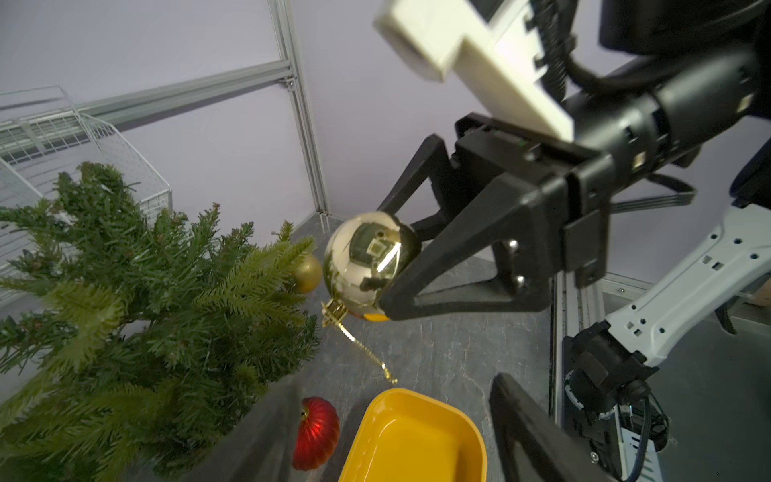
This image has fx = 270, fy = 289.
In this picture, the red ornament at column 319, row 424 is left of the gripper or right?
left

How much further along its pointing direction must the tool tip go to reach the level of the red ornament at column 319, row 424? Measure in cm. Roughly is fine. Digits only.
10

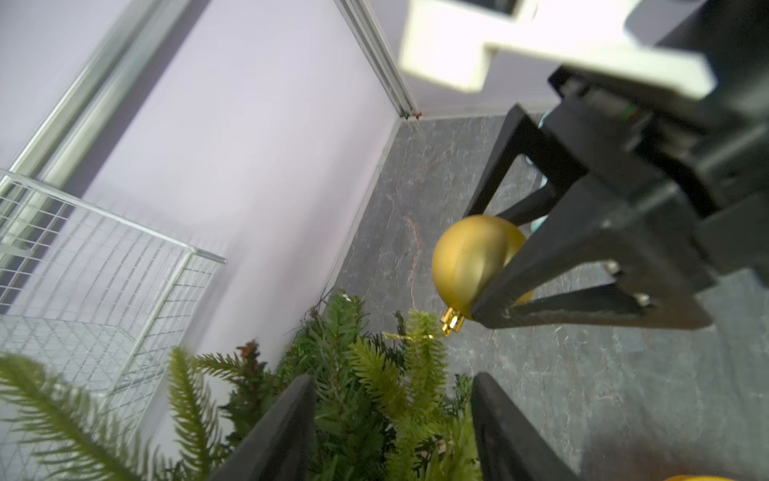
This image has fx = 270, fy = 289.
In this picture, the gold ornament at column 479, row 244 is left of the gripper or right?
right

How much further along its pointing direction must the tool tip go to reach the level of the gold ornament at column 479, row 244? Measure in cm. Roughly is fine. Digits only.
5

